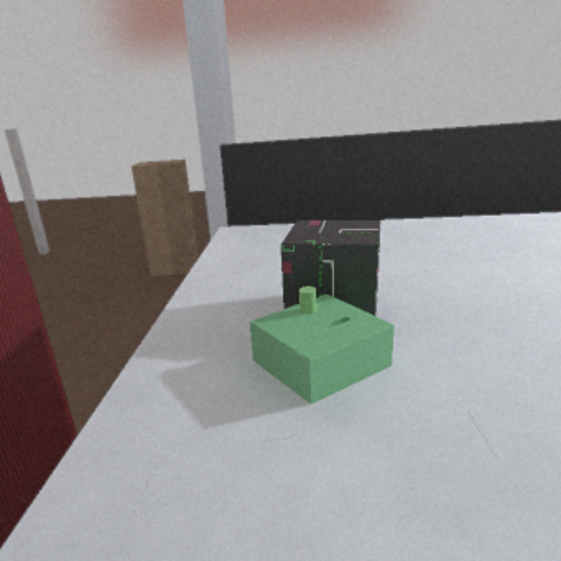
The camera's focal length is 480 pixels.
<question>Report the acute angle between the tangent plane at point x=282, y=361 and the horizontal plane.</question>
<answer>90 deg</answer>
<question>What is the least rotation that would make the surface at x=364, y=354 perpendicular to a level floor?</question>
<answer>0 deg</answer>
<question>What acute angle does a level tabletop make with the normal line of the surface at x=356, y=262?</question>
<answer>0 deg</answer>
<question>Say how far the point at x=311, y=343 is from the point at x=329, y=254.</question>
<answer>9 centimetres</answer>
